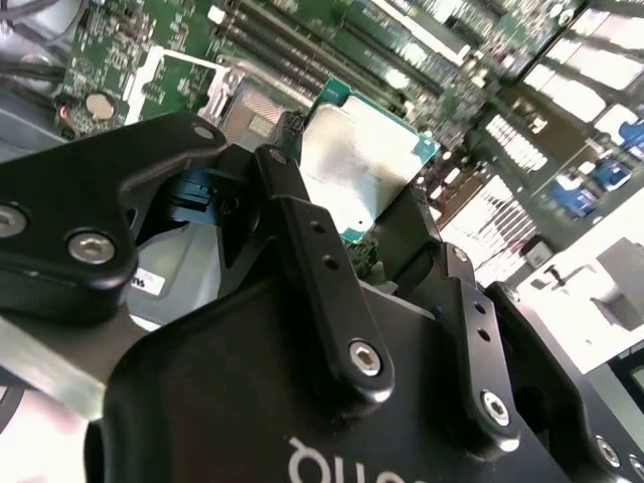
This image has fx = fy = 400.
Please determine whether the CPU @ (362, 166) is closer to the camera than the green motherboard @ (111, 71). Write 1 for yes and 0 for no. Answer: 1
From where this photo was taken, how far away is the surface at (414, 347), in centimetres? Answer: It's about 8.7 cm away.
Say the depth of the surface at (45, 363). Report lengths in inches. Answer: 2.4 in from the camera.
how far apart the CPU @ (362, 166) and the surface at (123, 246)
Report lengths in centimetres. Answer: Best guess: 10.0 cm.
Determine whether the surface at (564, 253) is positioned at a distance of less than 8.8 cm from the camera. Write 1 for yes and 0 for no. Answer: 0
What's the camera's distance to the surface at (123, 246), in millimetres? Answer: Roughly 66 mm.
